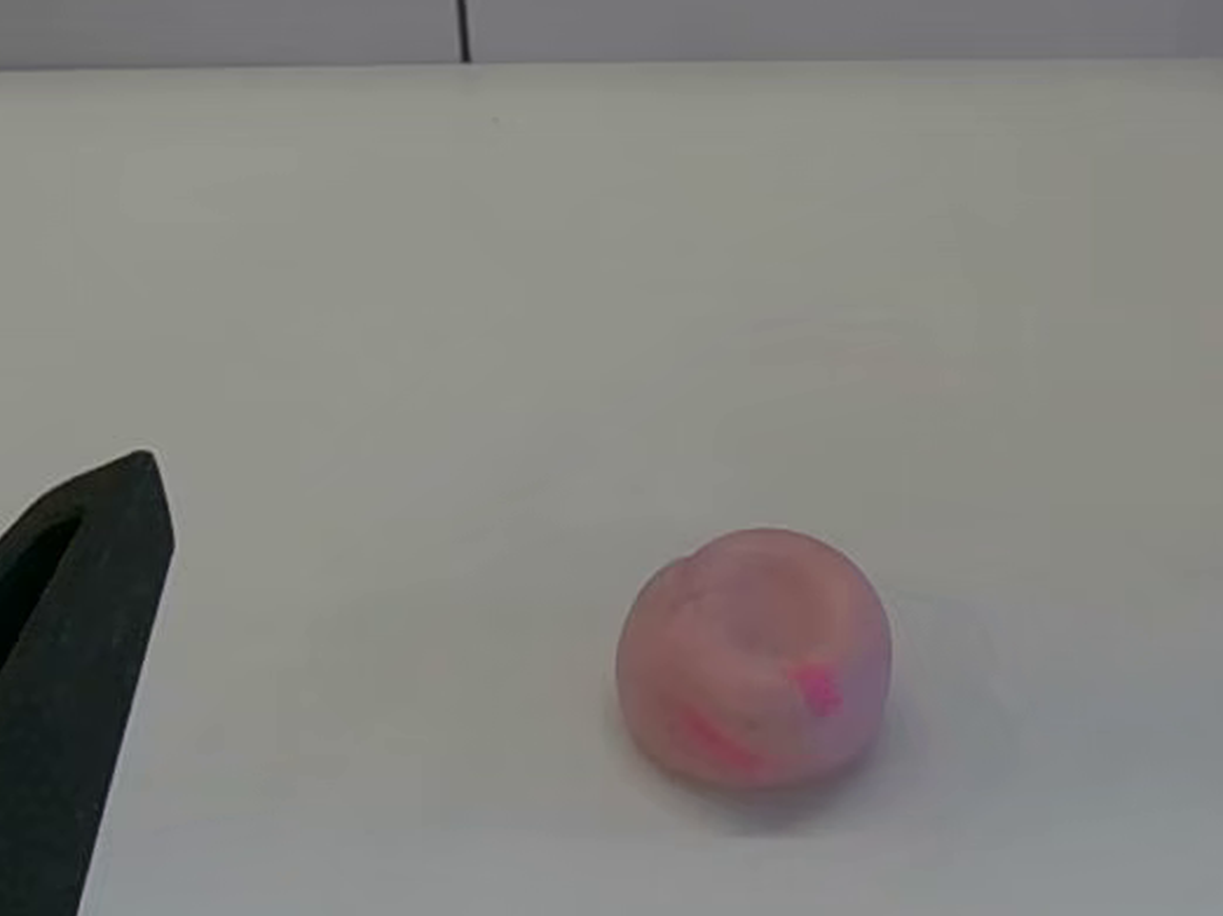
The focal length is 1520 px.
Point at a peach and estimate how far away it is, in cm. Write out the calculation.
Location: (755, 654)
Opposite edges: (617, 662), (891, 662)
Span in pixels = 891 - 617 = 274 px
Real span ≈ 6.4 cm
Distance = focal length * real span / span in pixels = 1520 * 6.4 / 274 = 35.5 cm
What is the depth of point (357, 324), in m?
0.54
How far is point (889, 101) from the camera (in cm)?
66.7
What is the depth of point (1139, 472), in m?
0.46
